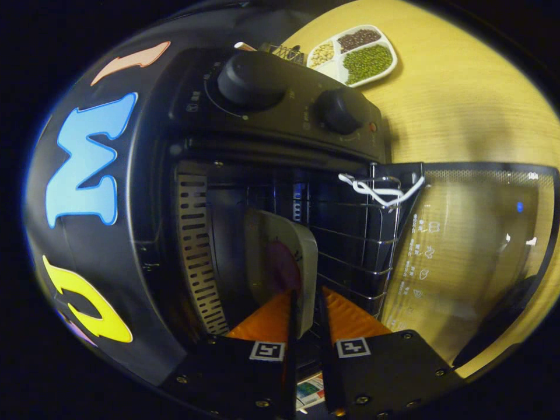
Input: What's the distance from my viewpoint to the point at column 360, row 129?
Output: About 11.8 centimetres from the camera.
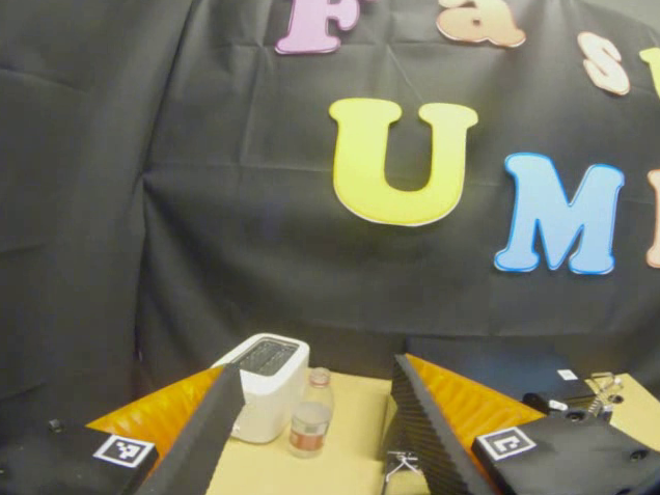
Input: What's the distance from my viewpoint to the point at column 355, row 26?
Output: About 77.4 centimetres from the camera.
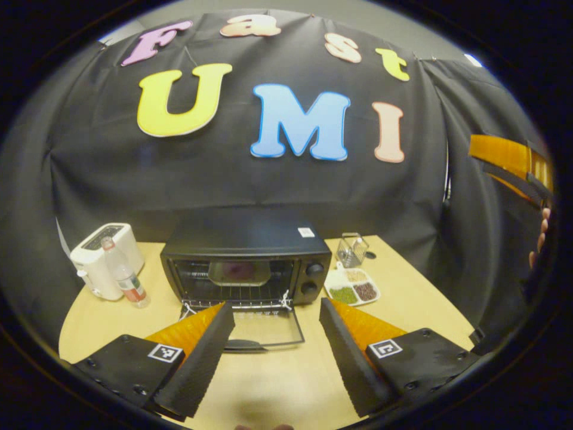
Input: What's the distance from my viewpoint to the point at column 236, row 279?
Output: About 44.3 centimetres from the camera.
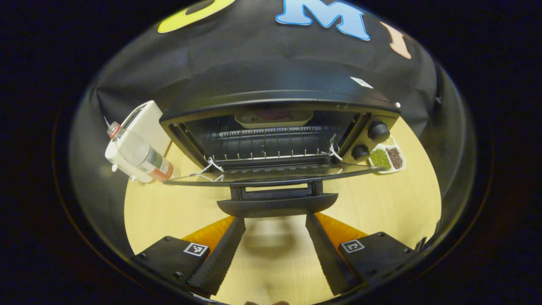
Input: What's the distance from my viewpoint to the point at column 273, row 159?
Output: About 28.1 centimetres from the camera.
